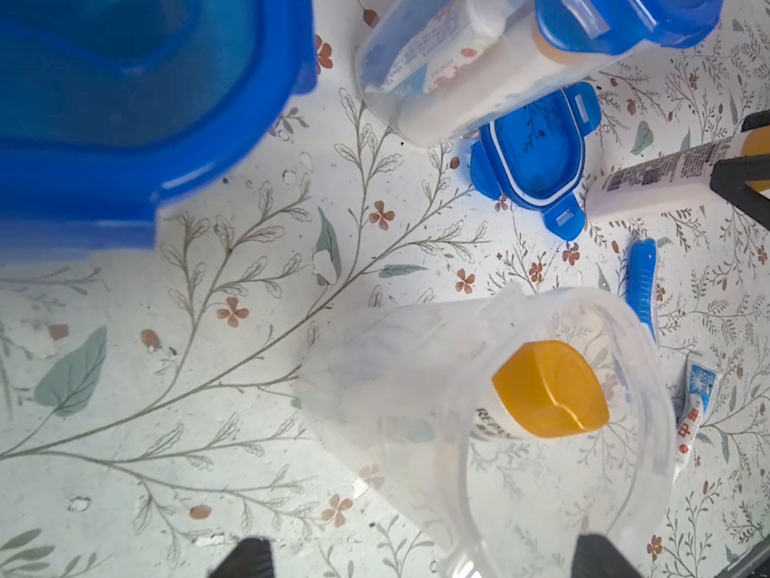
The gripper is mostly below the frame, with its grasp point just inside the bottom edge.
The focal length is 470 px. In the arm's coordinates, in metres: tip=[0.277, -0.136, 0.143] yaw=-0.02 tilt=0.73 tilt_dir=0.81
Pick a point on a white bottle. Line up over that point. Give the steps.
White bottle: at (465, 29)
Where the gripper would land: (278, 427)
Error right in the image ≈ 0.043 m
Error up in the image ≈ 0.143 m
Image right, in the arm's axes = (cos(yaw), sin(yaw)) = (cos(-0.02), sin(-0.02)) = (1.000, -0.020)
Image up, in the arm's axes = (-sin(yaw), cos(yaw)) = (0.020, 1.000)
Move = error right * image right + error up * image up = 0.043 * (1.000, -0.020) + 0.143 * (0.020, 1.000) = (0.046, 0.142) m
New position = tip + move = (0.277, -0.136) + (0.046, 0.142) = (0.323, 0.006) m
Length of the move = sqrt(0.046^2 + 0.142^2) = 0.149 m
Lined up already (within 0.02 m)? 0.149 >= 0.02, so no
